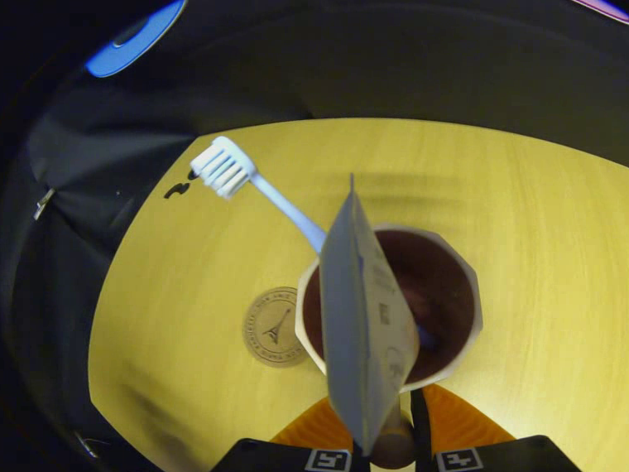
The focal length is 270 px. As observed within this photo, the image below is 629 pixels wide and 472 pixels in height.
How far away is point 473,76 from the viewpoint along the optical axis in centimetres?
23.0

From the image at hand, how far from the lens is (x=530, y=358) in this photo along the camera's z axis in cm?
15.6

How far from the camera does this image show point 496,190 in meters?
0.264

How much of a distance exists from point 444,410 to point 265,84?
469 mm

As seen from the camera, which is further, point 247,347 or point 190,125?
point 190,125

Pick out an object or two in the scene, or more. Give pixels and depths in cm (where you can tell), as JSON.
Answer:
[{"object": "toothbrush", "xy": [242, 162], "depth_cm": 9.1}, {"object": "coaster", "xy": [273, 327], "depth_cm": 26.8}, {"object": "cup", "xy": [437, 308]}, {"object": "counter", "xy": [587, 308], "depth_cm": 15.1}, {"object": "flat white toothpaste", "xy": [362, 325]}]

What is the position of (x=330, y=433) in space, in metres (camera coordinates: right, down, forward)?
(0.000, 0.086, 0.077)

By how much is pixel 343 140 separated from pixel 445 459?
430 mm

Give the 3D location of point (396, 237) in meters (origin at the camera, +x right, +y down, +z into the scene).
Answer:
(0.037, 0.000, 0.117)

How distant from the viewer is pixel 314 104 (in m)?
0.395

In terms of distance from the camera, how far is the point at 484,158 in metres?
0.296

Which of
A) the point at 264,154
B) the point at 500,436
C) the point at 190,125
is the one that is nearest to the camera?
the point at 500,436

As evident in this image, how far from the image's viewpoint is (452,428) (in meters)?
0.066

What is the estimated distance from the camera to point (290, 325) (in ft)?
0.863

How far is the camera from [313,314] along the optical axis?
0.107 m

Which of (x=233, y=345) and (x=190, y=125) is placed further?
(x=190, y=125)

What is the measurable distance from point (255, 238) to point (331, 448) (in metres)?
0.299

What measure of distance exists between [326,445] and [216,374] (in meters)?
0.249
